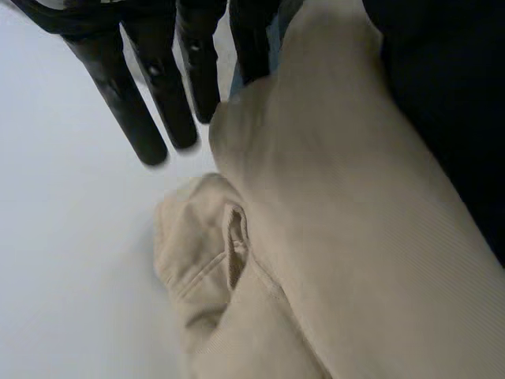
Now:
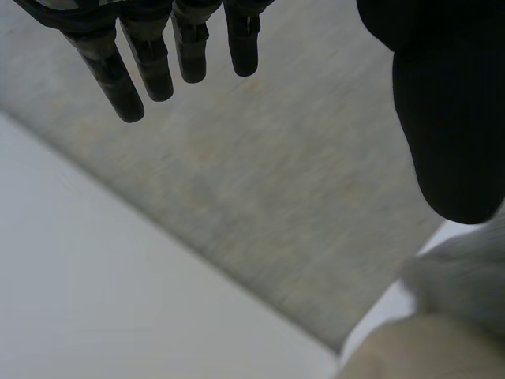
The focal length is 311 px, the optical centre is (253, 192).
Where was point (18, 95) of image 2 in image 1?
out of view
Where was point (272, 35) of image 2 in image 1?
out of view
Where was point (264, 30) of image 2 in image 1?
out of view
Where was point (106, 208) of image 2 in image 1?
[36, 44]
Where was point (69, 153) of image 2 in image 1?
out of view
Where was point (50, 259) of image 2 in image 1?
out of view
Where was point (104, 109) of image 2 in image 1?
out of view
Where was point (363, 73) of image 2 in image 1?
out of view
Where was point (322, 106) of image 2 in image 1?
out of view
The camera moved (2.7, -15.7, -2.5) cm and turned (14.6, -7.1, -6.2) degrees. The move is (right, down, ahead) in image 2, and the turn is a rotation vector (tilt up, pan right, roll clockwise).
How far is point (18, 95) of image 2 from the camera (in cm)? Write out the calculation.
Match in image 1: out of view, so can't triangulate
Depth ≈ 60.1 cm
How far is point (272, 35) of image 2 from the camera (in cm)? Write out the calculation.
Match in image 1: out of view, so can't triangulate
Depth ≈ 52.2 cm
